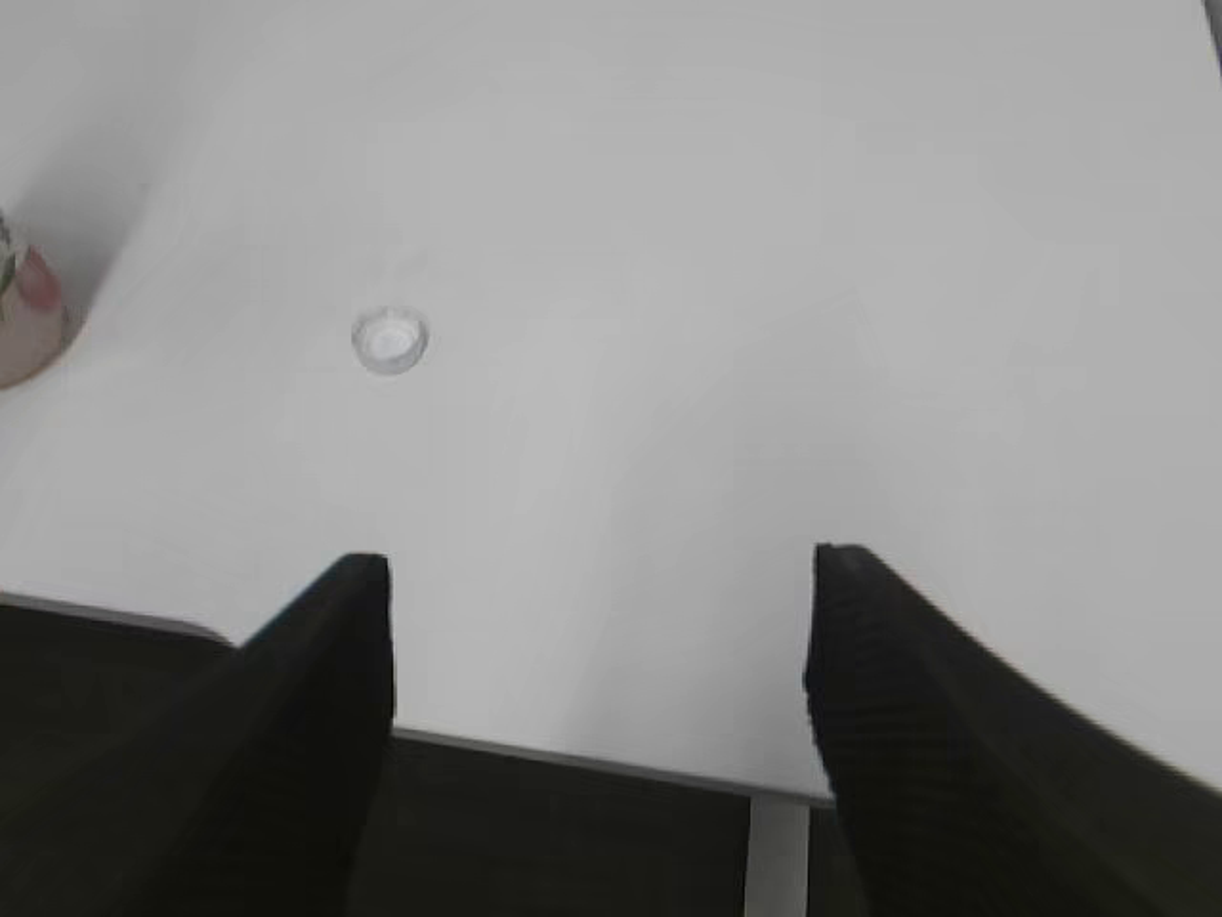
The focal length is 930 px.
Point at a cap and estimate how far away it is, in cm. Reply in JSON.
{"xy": [390, 341], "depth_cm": 39.9}
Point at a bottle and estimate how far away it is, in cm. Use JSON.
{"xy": [29, 306], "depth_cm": 36.5}
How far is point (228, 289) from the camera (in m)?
0.41
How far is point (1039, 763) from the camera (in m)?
0.07
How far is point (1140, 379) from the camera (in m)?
0.41
